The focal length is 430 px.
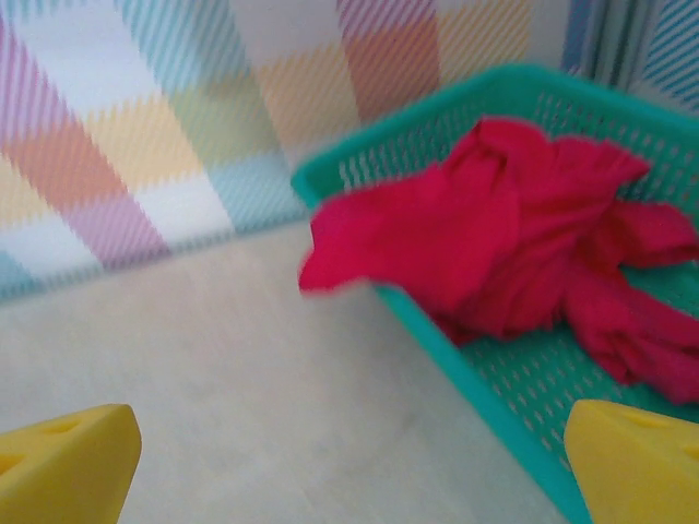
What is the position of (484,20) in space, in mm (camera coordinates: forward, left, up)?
(399, -131, 229)

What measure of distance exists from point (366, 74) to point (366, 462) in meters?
0.345

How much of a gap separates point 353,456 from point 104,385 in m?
0.247

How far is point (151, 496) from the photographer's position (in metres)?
0.315

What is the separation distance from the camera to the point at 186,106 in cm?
41.2

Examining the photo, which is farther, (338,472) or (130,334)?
(130,334)

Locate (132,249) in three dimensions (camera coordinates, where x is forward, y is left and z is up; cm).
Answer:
(52.2, 25.9, 1.7)

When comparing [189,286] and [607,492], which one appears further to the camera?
[189,286]

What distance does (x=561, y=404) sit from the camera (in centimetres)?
29.4

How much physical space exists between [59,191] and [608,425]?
528mm

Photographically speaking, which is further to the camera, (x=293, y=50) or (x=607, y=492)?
(x=293, y=50)

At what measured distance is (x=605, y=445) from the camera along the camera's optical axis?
8.0 cm

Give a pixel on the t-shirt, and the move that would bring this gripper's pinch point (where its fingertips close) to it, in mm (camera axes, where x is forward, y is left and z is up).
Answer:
[502,235], offset (183, -101, 53)

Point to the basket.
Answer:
(513, 409)

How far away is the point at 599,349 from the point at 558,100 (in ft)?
0.755

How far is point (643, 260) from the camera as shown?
1.082ft

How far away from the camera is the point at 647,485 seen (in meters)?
0.069

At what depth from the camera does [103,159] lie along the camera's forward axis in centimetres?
43.8

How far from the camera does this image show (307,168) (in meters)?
0.369
